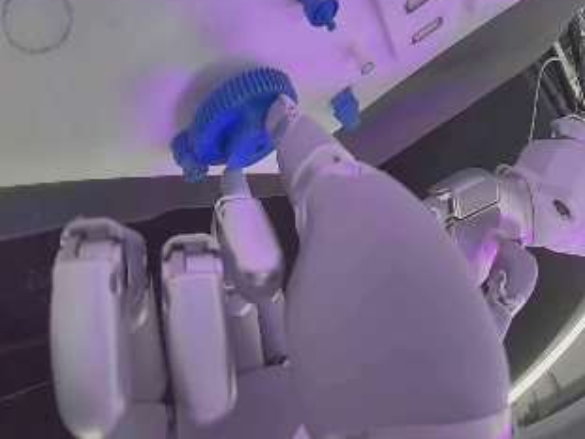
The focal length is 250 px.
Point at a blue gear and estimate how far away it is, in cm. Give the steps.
Pixel: (230, 127)
Edges: (201, 163), (286, 78)
Size in pixels = √((286 - 201)² + (163 - 78)²) = 120 px
Real size ≈ 6.0 cm
Distance from the camera = focal length × real size / size in pixels = 250 × 6.0 / 120 = 12.5 cm
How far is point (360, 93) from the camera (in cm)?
21.3
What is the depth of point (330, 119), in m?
0.23
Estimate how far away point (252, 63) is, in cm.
12.1
